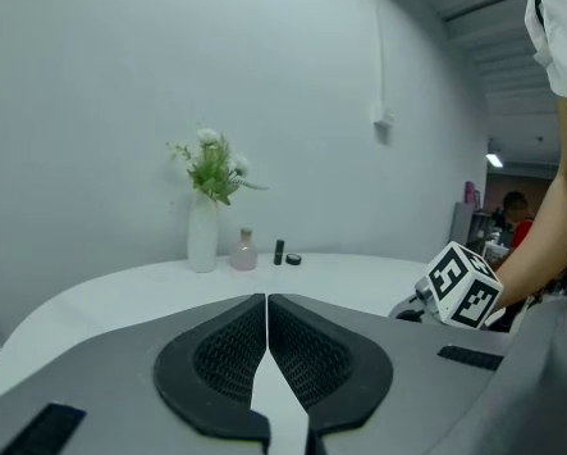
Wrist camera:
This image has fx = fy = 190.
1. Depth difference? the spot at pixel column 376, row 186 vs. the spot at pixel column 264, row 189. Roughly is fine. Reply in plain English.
By about 21 cm.
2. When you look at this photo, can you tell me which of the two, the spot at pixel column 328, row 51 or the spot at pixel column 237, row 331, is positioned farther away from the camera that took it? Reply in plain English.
It's the spot at pixel column 328, row 51.
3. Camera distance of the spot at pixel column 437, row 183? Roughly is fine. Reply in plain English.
I'd estimate 103 cm.
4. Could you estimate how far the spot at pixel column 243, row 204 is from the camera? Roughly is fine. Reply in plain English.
59 cm.
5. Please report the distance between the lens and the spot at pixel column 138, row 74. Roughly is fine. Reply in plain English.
35 cm from the camera.
